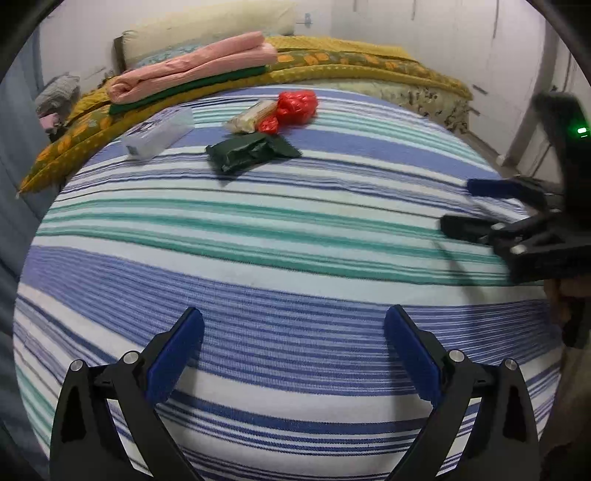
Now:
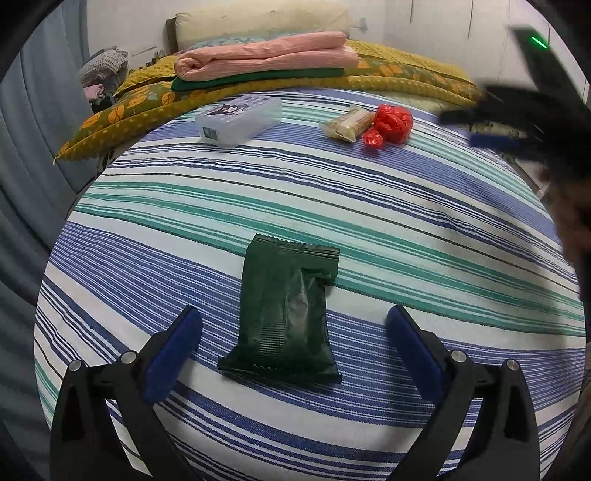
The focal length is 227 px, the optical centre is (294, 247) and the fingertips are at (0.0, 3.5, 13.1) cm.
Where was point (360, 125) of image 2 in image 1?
[261, 115]
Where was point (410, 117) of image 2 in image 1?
[312, 97]
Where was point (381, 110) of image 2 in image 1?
[281, 97]
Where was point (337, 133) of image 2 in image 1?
[237, 127]
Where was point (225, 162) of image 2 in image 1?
[141, 173]
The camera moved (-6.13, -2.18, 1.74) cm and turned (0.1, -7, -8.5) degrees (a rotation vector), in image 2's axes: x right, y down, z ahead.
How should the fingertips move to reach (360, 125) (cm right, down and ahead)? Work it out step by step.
In image 1: (261, 115)
Lens distortion: too large to triangulate
Estimated depth ≈ 21.4 cm
Right of the camera ≈ 7.1 cm
Down from the camera ≈ -13.3 cm
Offset = (right, down, depth) - fingertips = (7.1, -13.3, 21.4) - (0.0, 3.5, 13.1) = (7.1, -16.8, 8.3) cm
Between the fingers? no
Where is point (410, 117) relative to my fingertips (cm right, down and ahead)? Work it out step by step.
In image 1: (312, 97)
Lens distortion: too large to triangulate
Estimated depth ≈ 22.3 cm
Right of the camera ≈ 14.5 cm
Down from the camera ≈ -16.4 cm
Offset = (right, down, depth) - fingertips = (14.5, -16.4, 22.3) - (0.0, 3.5, 13.1) = (14.5, -19.9, 9.2) cm
Between the fingers? no
